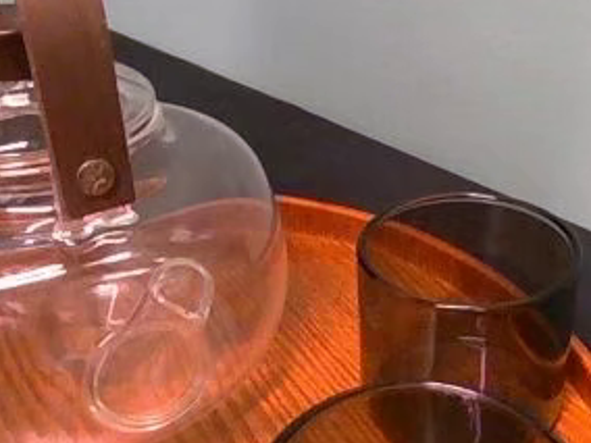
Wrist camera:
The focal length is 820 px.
**Question:** Distance of the surface at (x=275, y=152) from the lens? Reply in plain English.
**Answer:** The camera sees the surface at (x=275, y=152) at a depth of 0.482 m.

**Question:** Distance of the surface at (x=7, y=206) from the lens? Reply in plain English.
**Answer:** The camera sees the surface at (x=7, y=206) at a depth of 0.231 m.

**Question:** Distance of the surface at (x=15, y=163) from the lens? Reply in plain English.
**Answer:** The camera sees the surface at (x=15, y=163) at a depth of 0.234 m.

**Question:** Distance of the surface at (x=485, y=246) from the lens? Reply in plain English.
**Answer:** The camera sees the surface at (x=485, y=246) at a depth of 0.264 m.

**Question:** Distance of the surface at (x=61, y=125) from the lens? Reply in plain English.
**Answer:** The camera sees the surface at (x=61, y=125) at a depth of 0.207 m.

**Question:** Distance of the surface at (x=494, y=344) from the lens? Reply in plain English.
**Answer:** The camera sees the surface at (x=494, y=344) at a depth of 0.226 m.

